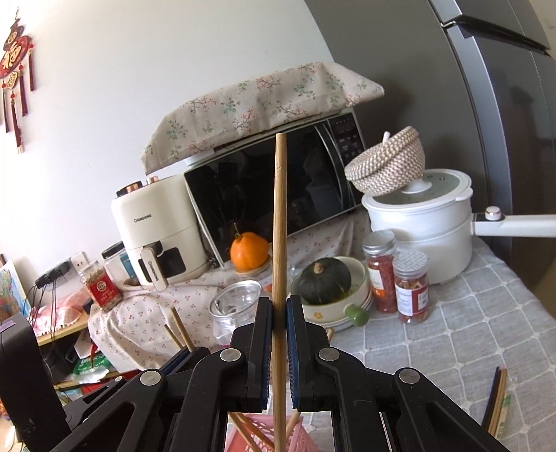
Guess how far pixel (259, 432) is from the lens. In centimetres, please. I'd estimate 23 cm.
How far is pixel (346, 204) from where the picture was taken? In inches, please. Its depth is about 26 in.
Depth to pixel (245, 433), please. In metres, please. Roughly 0.22 m.
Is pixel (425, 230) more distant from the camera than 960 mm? No.
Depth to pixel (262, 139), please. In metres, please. Somewhere near 0.57 m.
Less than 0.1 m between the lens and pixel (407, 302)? No.
